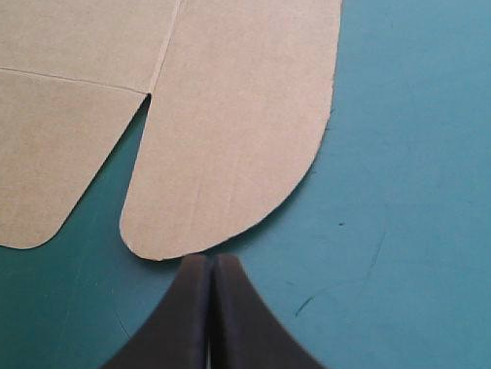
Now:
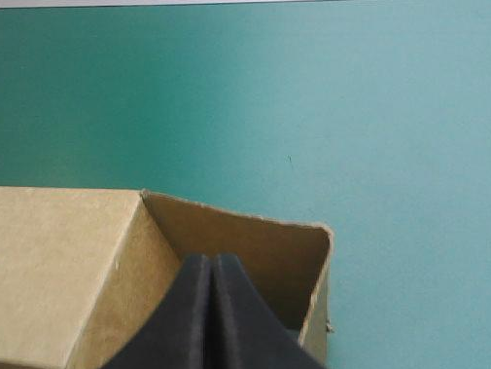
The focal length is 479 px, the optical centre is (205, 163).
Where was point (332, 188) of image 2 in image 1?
out of view
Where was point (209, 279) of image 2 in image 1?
on the gripper
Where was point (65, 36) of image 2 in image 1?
out of view
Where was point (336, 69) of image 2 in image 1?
out of view
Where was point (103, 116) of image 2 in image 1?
out of view
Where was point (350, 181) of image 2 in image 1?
out of view
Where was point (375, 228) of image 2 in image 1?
out of view
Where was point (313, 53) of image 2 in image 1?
out of view
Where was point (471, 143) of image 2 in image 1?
out of view
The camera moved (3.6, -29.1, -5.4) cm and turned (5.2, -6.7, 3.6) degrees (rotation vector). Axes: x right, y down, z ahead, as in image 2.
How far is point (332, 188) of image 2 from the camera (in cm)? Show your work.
Match in image 1: out of view, so can't triangulate
Depth by eye ≈ 43.0 cm
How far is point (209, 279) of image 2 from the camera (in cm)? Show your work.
Match in image 1: it moves with the camera, so can't triangulate
Depth by eye ≈ 10.3 cm
